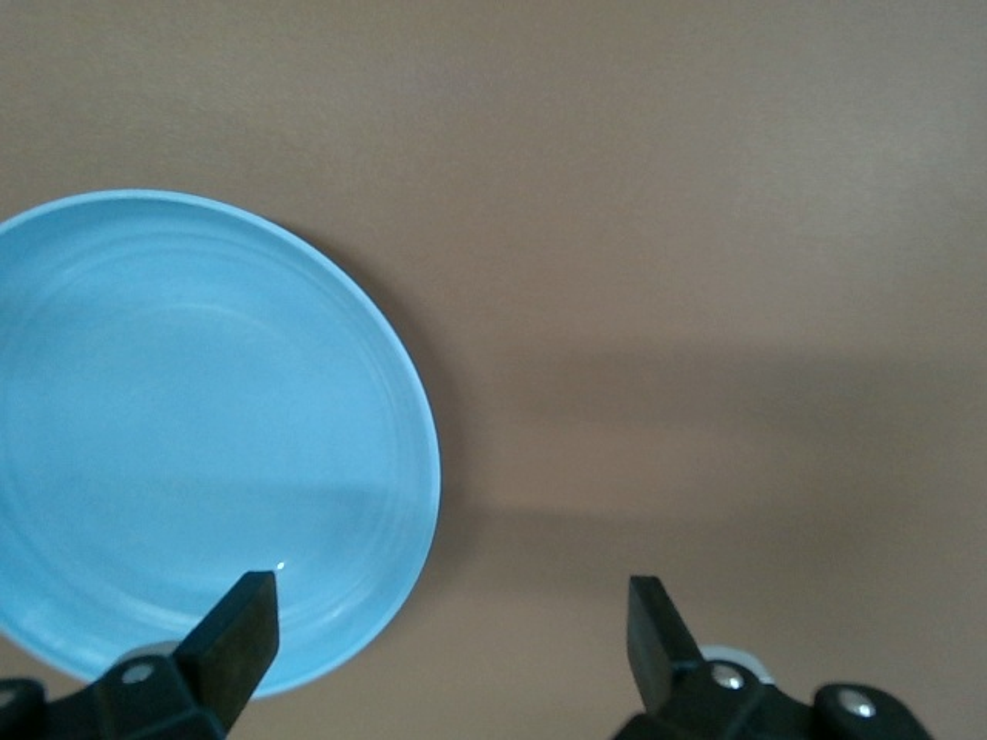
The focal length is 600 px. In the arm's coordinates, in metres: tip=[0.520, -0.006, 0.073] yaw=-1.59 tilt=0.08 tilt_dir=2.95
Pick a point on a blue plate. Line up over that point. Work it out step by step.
Blue plate: at (218, 417)
Where the gripper would land: (471, 482)
Error right in the picture ≈ -0.099 m
Error up in the picture ≈ 0.029 m
Picture right, in the arm's axes = (cos(yaw), sin(yaw)) = (cos(-1.59), sin(-1.59)) = (-0.019, -1.000)
Picture up, in the arm's axes = (-sin(yaw), cos(yaw)) = (1.000, -0.019)
Move = error right · picture right + error up · picture up = -0.099 · (-0.019, -1.000) + 0.029 · (1.000, -0.019) = (0.031, 0.098) m
Goal = tip + move = (0.520, -0.006) + (0.031, 0.098) = (0.551, 0.092) m
Distance to move = √(0.031² + 0.098²) = 0.103 m
Lined up before moving (within 0.02 m)? 0.103 ≥ 0.02, so no
